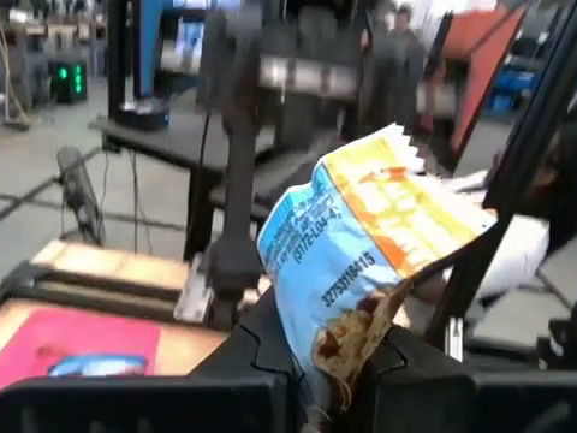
Q: distance between the spot at (x=212, y=164) and the blue-and-orange granola bar at (x=357, y=260)?
(A) 2009 millimeters (B) 919 millimeters
Answer: (B)
depth of the spot at (x=160, y=273)
(A) 747 millimeters (B) 345 millimeters
Answer: (A)
From where this photo was taken, how far away is the blue-and-orange granola bar at (x=357, y=260)?
(A) 63 millimeters (B) 128 millimeters
Answer: (A)
Find out if the spot at (x=212, y=164) is farther than 490 millimeters from the camera
(A) No (B) Yes
Answer: (B)
How much farther from the viewer is the spot at (x=48, y=165) than the spot at (x=123, y=87)?
(A) 4218 millimeters (B) 1984 millimeters
Answer: (B)
Which has the larger distance to the camera, the spot at (x=546, y=94) or the spot at (x=114, y=22)?
(A) the spot at (x=546, y=94) (B) the spot at (x=114, y=22)
Answer: (B)
